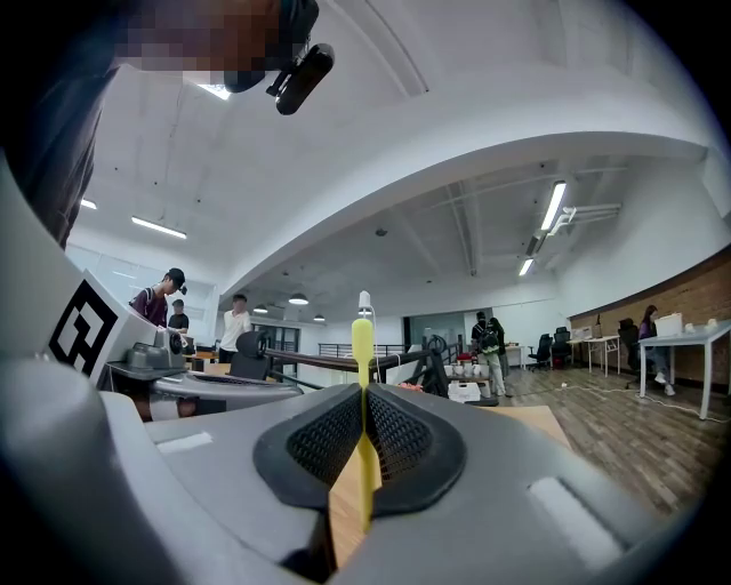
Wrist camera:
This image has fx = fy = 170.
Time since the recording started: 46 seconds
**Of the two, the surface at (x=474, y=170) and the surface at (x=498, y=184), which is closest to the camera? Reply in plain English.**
Of the surface at (x=474, y=170) and the surface at (x=498, y=184), the lower depth value goes to the surface at (x=474, y=170).

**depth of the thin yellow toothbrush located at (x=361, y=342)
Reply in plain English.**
The thin yellow toothbrush located at (x=361, y=342) is at a depth of 0.11 meters.

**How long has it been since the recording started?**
It has been 46 seconds since the recording started.

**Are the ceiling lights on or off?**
The ceiling lights are on.

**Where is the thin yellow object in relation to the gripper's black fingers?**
The thin yellow object is between the gripper's two black fingers.

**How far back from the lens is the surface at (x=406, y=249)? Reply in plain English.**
The camera sees the surface at (x=406, y=249) at a depth of 4.15 meters.

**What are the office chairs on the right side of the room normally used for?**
Sitting at a desk

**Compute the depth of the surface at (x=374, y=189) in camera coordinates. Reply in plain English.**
In camera coordinates, the surface at (x=374, y=189) has a depth of 1.15 meters.

